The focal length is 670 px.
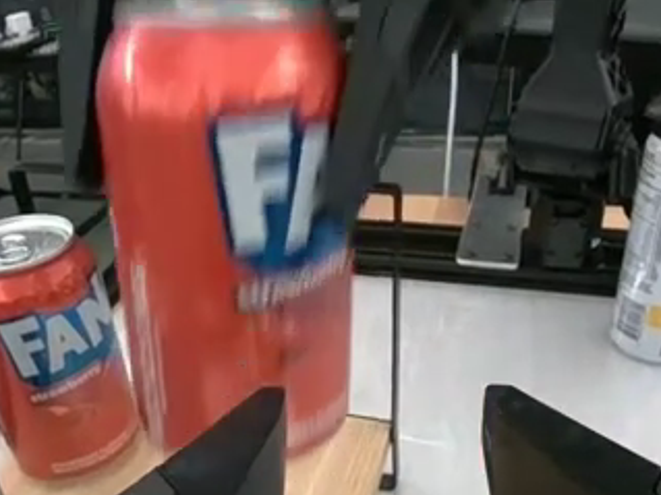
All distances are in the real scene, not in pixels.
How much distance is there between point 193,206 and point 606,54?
0.40m

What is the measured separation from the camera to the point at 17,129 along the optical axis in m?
3.25

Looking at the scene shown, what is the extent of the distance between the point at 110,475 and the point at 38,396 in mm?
61

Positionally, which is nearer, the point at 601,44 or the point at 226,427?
the point at 226,427

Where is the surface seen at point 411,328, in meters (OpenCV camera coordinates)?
(0.059, 0.060, 0.495)

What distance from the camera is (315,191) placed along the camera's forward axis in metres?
0.15

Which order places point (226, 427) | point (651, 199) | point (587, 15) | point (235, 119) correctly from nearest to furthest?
point (226, 427)
point (235, 119)
point (651, 199)
point (587, 15)

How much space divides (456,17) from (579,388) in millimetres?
331

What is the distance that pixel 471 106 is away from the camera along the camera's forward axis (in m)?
0.90

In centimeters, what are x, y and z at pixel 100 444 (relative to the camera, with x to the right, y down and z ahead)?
(-11.1, 9.5, 31.5)

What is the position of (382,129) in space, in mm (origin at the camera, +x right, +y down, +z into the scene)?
(12, -27, 156)

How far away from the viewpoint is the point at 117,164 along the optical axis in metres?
0.15

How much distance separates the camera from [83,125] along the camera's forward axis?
17.0 cm

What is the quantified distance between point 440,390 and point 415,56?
314 millimetres

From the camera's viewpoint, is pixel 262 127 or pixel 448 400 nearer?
pixel 262 127

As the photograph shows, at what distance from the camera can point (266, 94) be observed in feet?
0.47

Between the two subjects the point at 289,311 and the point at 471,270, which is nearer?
the point at 289,311

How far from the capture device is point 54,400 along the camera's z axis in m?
0.29

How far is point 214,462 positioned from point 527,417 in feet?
0.14

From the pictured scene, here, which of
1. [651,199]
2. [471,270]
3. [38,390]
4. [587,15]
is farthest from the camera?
[471,270]

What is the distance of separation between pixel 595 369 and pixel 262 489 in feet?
1.35

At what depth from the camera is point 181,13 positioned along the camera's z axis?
0.492 ft

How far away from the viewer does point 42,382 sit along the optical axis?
282mm
